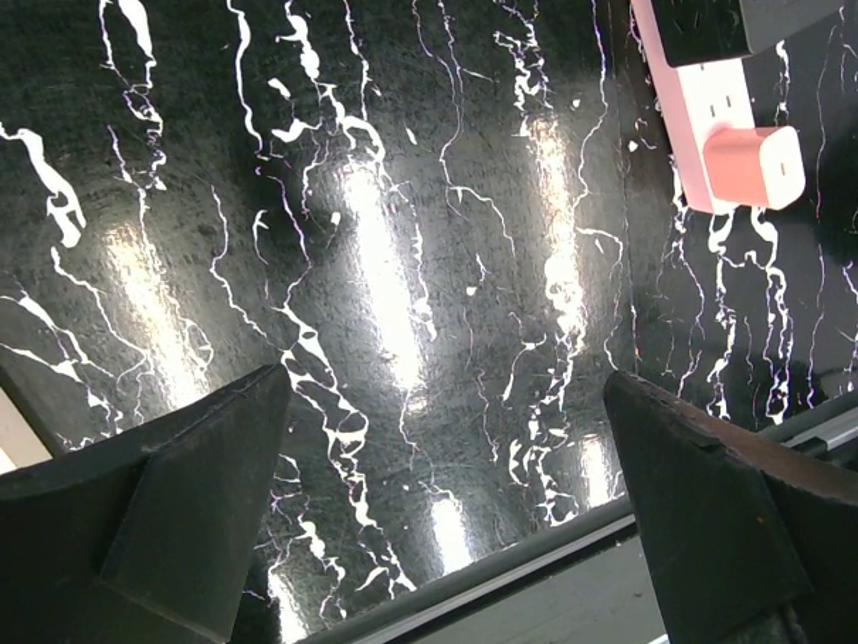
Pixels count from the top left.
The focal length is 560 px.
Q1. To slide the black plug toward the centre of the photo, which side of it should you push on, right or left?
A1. right

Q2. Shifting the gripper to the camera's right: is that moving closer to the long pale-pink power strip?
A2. yes

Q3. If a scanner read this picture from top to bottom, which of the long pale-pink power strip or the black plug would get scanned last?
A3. the long pale-pink power strip

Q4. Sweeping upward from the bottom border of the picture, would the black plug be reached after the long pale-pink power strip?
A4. yes

